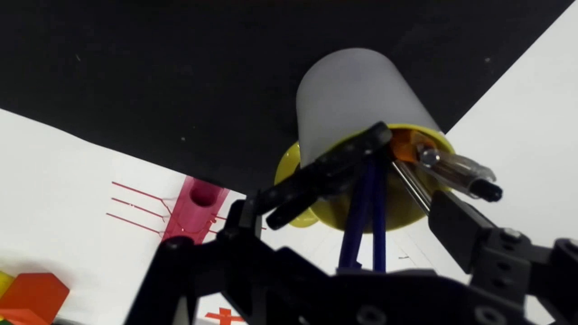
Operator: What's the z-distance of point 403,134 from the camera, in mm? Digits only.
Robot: 160
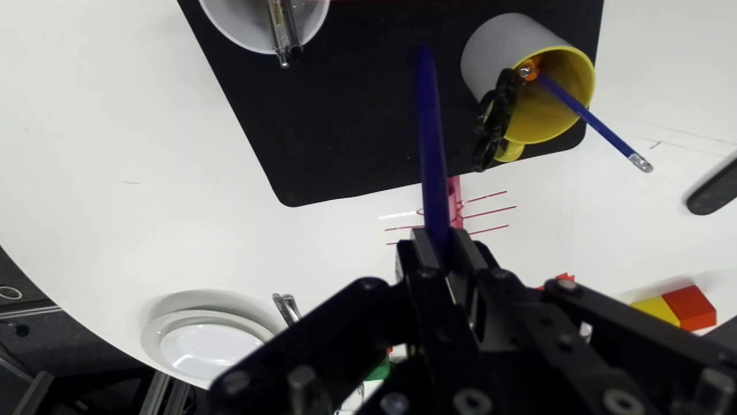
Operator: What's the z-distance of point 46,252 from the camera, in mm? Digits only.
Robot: 557
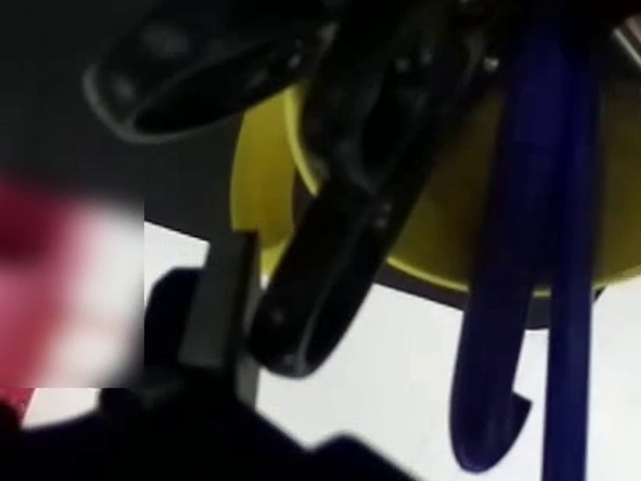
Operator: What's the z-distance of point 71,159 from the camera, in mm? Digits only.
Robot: 296
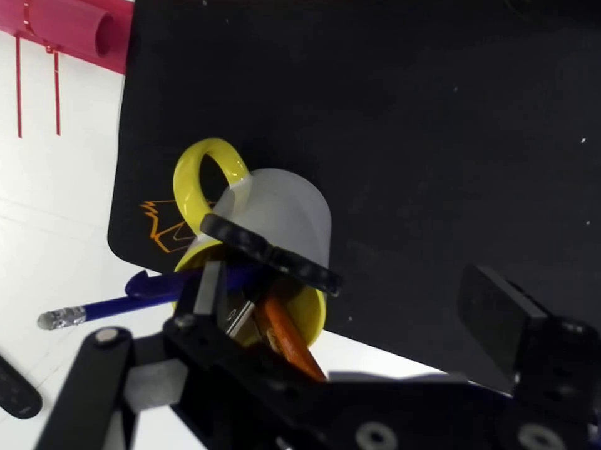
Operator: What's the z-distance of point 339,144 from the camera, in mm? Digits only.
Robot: 277
